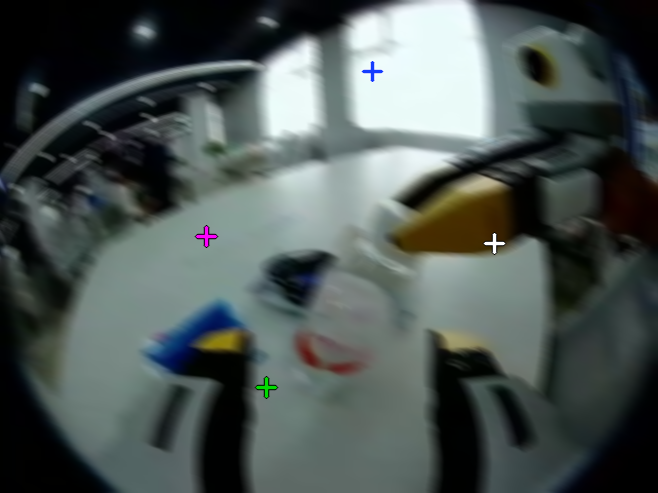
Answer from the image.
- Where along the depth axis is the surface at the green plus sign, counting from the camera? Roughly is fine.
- 17 cm.
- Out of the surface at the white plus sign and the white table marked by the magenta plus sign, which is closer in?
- The surface at the white plus sign.
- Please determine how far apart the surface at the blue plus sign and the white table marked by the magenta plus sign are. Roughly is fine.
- 272 cm.
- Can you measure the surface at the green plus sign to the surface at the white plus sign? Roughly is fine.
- 22 cm.
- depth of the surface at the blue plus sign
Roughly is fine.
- 207 cm.
